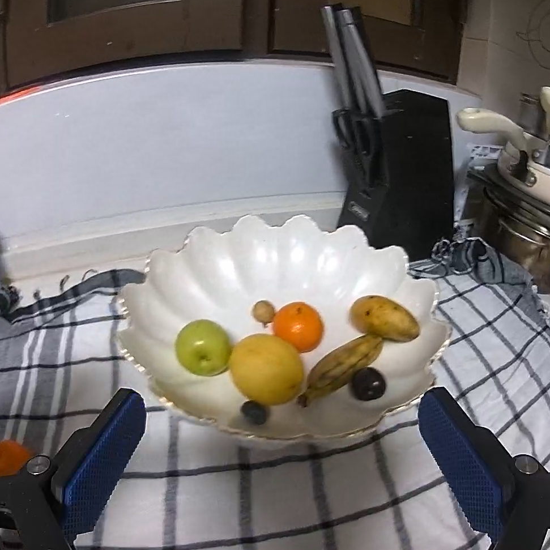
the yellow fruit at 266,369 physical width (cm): 5
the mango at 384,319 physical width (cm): 4
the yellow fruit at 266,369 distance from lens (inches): 10
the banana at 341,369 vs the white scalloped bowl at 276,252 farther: white scalloped bowl
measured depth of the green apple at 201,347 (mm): 272
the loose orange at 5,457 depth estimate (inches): 7
